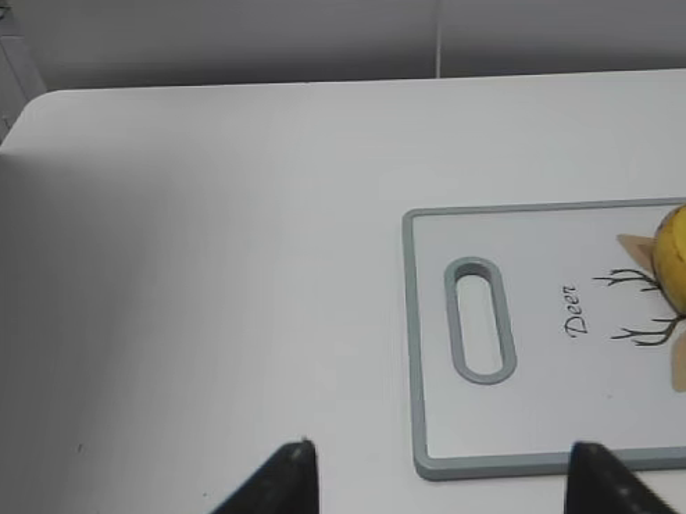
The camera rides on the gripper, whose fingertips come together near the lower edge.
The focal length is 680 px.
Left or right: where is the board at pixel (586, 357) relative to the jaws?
right
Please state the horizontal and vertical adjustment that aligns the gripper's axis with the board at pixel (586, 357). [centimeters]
right by 9.7 cm and down by 10.8 cm
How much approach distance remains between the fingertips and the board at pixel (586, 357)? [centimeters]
29.6 cm
